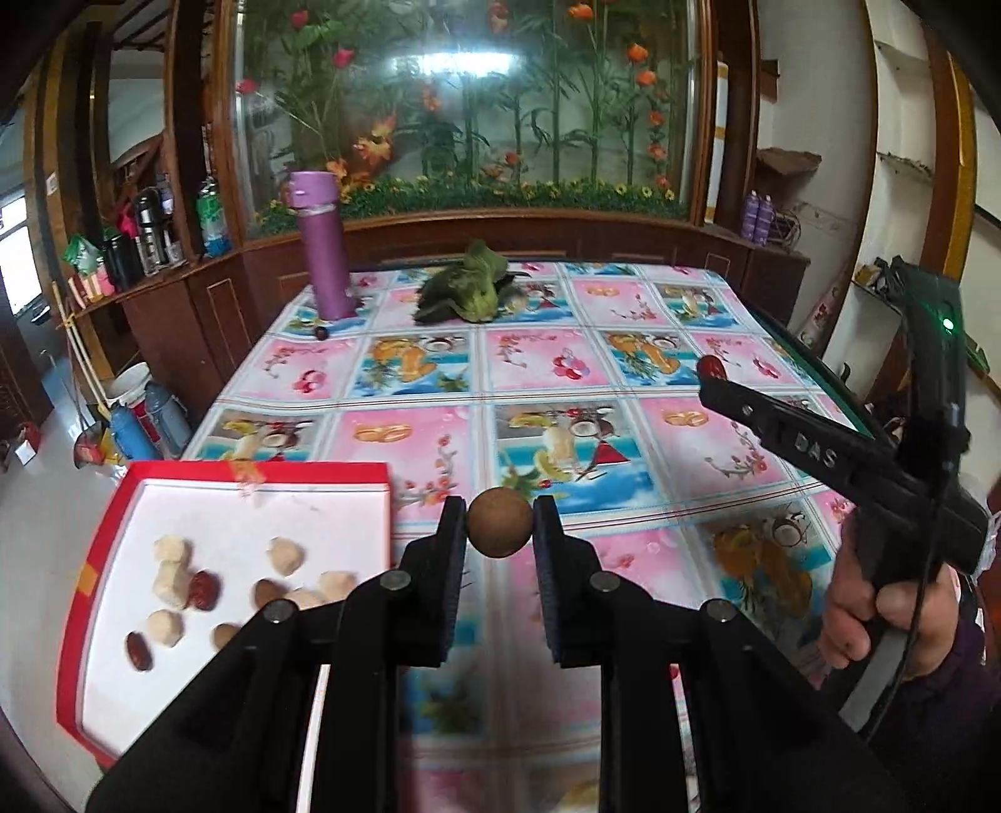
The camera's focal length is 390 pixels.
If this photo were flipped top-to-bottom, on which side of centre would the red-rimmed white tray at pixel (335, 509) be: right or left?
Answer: left
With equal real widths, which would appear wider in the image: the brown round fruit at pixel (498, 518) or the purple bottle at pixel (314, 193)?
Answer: the brown round fruit
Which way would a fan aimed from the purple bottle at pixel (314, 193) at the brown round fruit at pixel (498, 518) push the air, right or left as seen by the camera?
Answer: right
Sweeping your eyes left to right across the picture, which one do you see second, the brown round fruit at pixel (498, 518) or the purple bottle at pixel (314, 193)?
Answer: the brown round fruit
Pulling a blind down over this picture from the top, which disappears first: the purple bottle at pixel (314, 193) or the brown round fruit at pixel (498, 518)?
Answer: the purple bottle
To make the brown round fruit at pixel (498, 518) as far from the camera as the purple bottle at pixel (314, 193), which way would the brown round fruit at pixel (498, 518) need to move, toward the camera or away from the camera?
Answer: away from the camera
